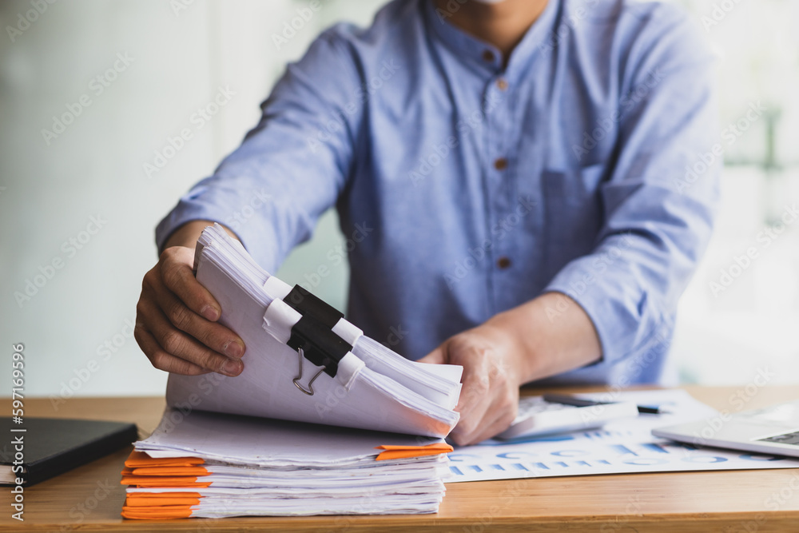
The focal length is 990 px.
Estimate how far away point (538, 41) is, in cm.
134.4
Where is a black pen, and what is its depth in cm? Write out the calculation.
Location: (591, 402)
Edges: (543, 397), (668, 413)
Apparent span = √((668 − 543)² + (413 − 397)²) = 126 px
Real span ≈ 12.7 cm
Distance = focal length × real span ÷ apparent span = 990 × 12.7 ÷ 126 = 99.8 cm
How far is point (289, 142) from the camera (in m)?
1.247
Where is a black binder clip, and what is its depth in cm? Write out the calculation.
Location: (315, 336)
Edges: (307, 291), (312, 395)
Apparent span = √((312 − 307)² + (395 − 291)²) = 104 px
Real span ≈ 7.1 cm
Distance = focal length × real span ÷ apparent span = 990 × 7.1 ÷ 104 = 67.6 cm
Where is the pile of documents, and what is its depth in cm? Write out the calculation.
Location: (309, 407)
Edges: (168, 407), (455, 421)
Apparent span = √((455 − 168)² + (421 − 407)²) = 287 px
Real span ≈ 20.1 cm
Distance = focal length × real span ÷ apparent span = 990 × 20.1 ÷ 287 = 69.3 cm
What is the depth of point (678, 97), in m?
1.240
